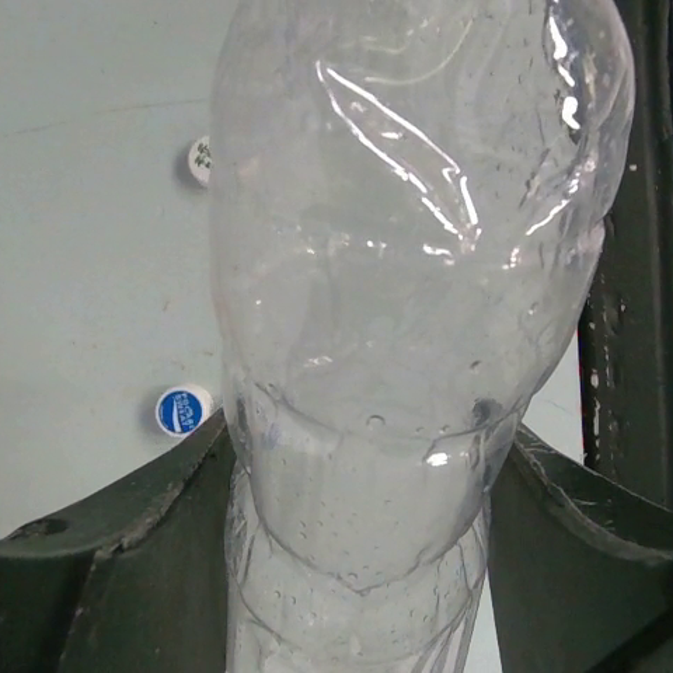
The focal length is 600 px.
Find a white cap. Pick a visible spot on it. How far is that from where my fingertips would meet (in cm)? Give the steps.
Where the fingertips would meet: at (368, 409), depth ≈ 14.9 cm
White cap: at (187, 400), depth ≈ 33.8 cm
Ahead = object depth - fingertip depth = 33.8 - 14.9 = 18.9 cm
Right of the fingertips ≈ -10.5 cm
Down from the fingertips ≈ 1.7 cm
Distance = sqrt(ahead^2 + right^2 + down^2) = sqrt(18.9^2 + (-10.5)^2 + 1.7^2) = 21.7 cm
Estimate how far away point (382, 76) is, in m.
0.109
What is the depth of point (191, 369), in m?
0.353
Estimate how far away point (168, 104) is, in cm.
35.5
